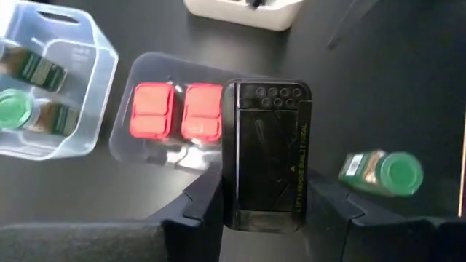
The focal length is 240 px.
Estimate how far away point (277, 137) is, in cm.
8.2
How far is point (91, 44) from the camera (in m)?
0.37
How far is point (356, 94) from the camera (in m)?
0.37
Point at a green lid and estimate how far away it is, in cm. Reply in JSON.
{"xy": [398, 174], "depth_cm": 25.2}
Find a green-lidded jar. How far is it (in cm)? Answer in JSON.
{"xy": [379, 172], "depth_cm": 25.6}
